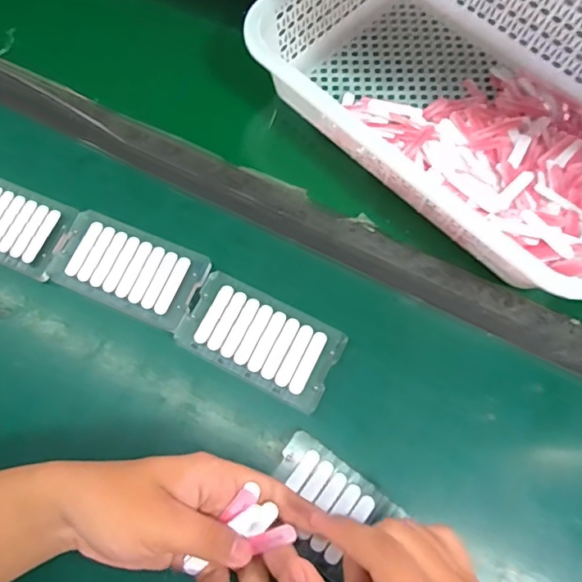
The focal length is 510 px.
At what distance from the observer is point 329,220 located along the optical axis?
45.5 centimetres

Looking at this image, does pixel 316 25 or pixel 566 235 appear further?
pixel 316 25

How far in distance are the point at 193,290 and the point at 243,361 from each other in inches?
2.81

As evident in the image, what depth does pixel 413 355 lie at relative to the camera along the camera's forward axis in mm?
421

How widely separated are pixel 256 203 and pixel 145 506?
26.6cm

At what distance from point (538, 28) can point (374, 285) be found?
305mm

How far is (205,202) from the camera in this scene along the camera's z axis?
18.12 inches

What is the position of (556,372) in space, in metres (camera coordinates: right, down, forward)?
(0.209, 0.063, 0.429)

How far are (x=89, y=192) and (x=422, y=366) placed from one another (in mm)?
337

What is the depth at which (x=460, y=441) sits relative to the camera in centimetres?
40.5

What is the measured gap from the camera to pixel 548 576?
15.00 inches

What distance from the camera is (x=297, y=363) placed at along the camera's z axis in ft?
1.32

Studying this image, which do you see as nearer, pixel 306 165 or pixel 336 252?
pixel 336 252

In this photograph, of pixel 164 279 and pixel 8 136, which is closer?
pixel 164 279

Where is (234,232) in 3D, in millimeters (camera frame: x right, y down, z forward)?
(-51, -53, 454)

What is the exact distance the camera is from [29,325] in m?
0.41

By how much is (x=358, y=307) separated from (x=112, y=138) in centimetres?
27.5

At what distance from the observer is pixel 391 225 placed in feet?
1.53

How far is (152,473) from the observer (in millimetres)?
306

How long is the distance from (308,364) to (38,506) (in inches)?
8.09

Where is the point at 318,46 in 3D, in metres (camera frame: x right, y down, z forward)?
(0.027, -0.249, 0.512)
